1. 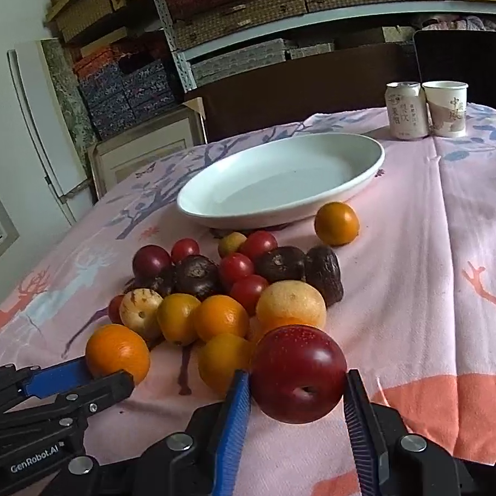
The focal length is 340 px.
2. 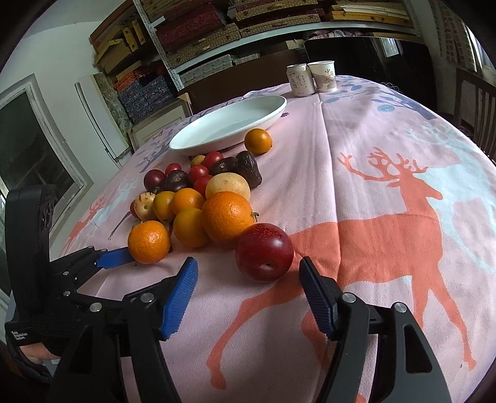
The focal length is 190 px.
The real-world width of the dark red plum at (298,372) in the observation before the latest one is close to 3.4 centimetres.
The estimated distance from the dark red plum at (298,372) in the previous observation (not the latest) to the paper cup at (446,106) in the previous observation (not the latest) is 47.8 centimetres.
